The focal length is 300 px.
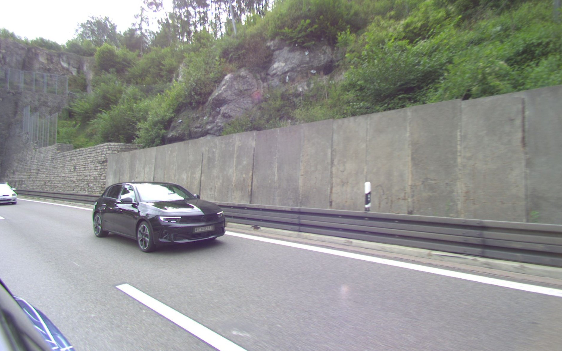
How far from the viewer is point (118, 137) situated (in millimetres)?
32140

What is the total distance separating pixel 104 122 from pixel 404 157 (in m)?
37.1

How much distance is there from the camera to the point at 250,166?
9972 millimetres

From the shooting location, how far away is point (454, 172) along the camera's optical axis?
6017mm

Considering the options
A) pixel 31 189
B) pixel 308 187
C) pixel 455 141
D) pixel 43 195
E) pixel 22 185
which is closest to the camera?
pixel 455 141

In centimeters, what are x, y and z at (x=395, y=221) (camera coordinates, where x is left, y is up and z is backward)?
(-239, -94, -622)

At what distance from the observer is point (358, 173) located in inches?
291

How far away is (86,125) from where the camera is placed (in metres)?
41.3

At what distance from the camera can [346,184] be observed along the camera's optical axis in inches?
297

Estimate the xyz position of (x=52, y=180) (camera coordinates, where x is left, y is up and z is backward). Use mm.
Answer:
(20133, -413, -25934)

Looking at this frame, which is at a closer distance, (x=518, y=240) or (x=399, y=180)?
(x=518, y=240)

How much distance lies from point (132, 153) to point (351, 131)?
13133 millimetres

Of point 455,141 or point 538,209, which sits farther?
point 455,141

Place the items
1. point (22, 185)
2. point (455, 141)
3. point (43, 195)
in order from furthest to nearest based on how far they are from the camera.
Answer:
point (22, 185) → point (43, 195) → point (455, 141)

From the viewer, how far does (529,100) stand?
5.37 meters

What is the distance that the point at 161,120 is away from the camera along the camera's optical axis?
1805cm

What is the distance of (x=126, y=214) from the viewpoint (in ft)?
23.1

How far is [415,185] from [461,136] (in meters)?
1.28

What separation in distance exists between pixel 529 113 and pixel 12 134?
52283 millimetres

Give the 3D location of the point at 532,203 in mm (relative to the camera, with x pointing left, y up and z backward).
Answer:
(-4313, -474, -5151)

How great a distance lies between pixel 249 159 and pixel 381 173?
4.63 metres

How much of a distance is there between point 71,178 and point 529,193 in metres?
26.9

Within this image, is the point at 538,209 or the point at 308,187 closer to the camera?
the point at 538,209
